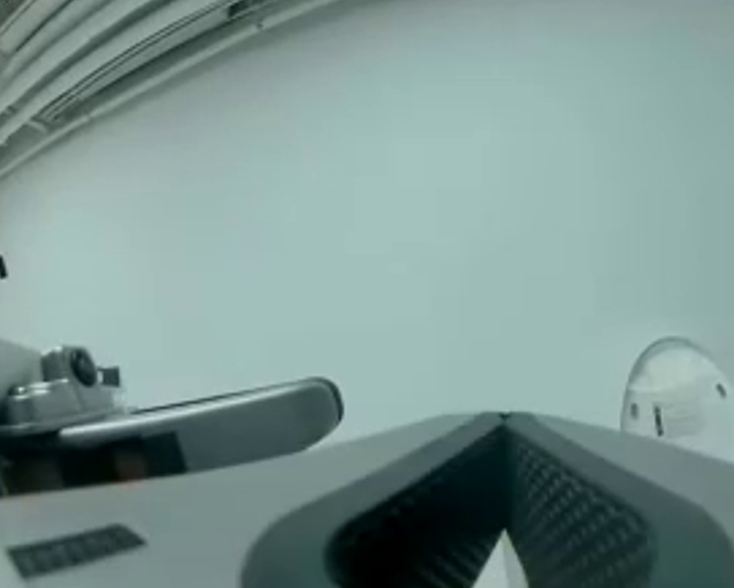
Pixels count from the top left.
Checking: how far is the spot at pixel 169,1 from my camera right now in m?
1.56 m

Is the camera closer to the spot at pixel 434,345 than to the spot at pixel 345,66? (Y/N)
Y

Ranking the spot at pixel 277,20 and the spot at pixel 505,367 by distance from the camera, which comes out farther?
the spot at pixel 277,20

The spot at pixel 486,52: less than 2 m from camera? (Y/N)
Y

